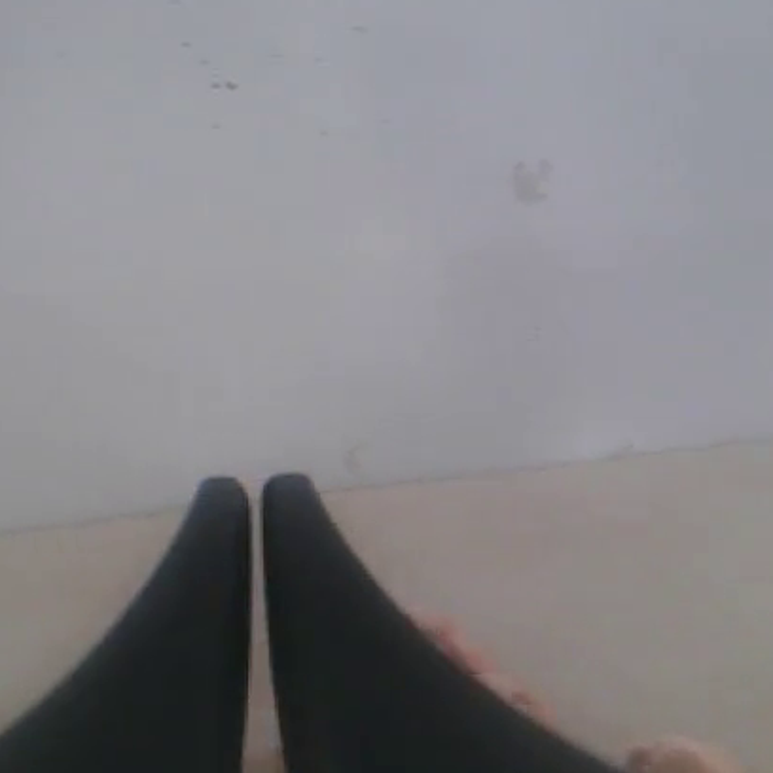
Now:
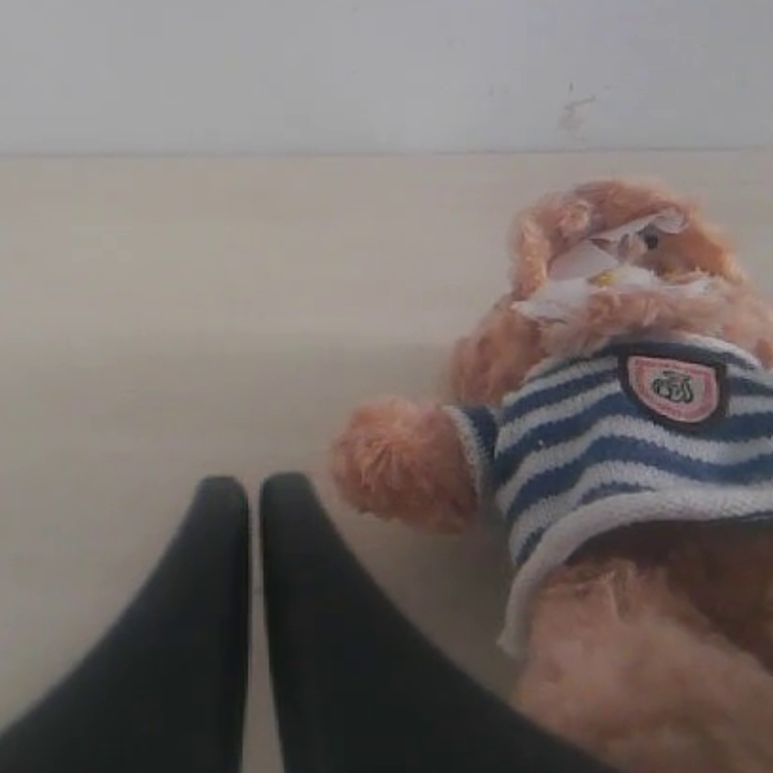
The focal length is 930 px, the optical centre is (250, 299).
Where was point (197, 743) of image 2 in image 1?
on the gripper
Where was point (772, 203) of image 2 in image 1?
[522, 524]
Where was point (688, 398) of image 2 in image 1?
out of view
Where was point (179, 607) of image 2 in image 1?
on the gripper
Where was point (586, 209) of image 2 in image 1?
hidden
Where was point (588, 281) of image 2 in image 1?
hidden
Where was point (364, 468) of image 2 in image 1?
out of view
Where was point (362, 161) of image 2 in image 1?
[168, 517]
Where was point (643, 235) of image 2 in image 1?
hidden
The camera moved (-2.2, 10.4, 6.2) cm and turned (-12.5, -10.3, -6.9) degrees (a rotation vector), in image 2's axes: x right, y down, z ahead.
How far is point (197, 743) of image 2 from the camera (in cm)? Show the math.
Match in image 1: it moves with the camera, so can't triangulate
Estimated depth: about 6.3 cm
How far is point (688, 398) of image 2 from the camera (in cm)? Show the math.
Match in image 1: out of view, so can't triangulate
Estimated depth: about 29.4 cm
